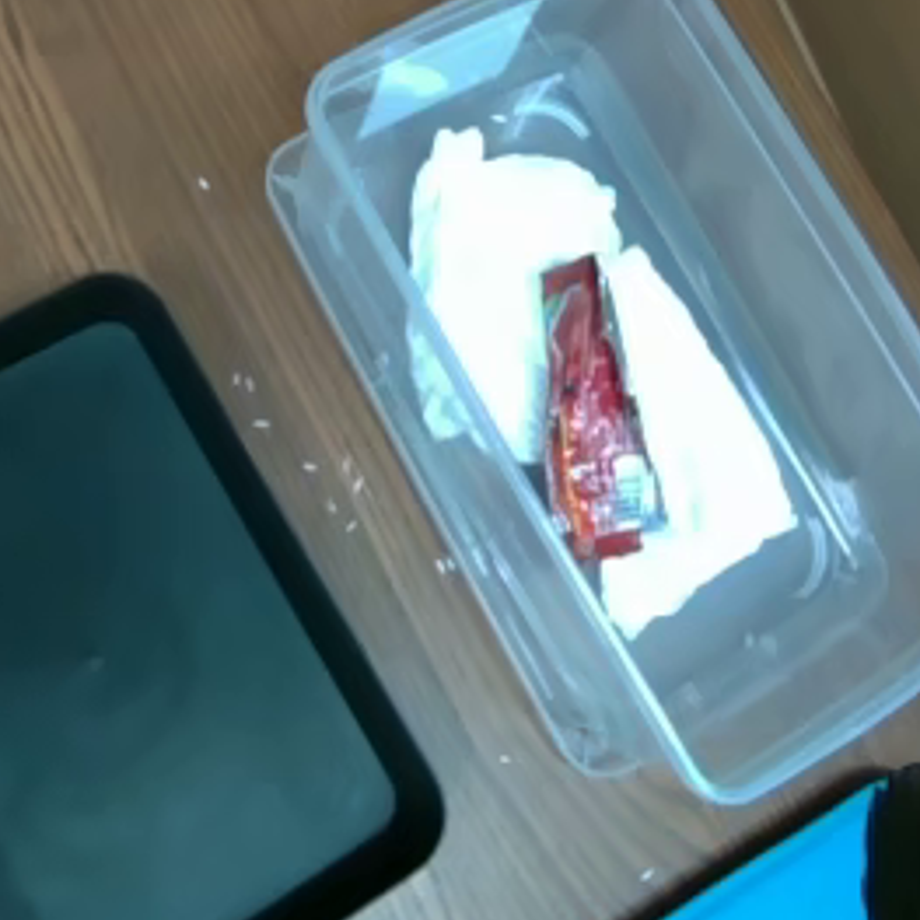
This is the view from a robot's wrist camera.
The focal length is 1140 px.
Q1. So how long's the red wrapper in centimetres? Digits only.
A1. 12.8

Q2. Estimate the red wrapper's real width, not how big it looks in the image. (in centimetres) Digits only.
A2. 4.0

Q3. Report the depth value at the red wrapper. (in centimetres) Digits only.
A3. 49.8

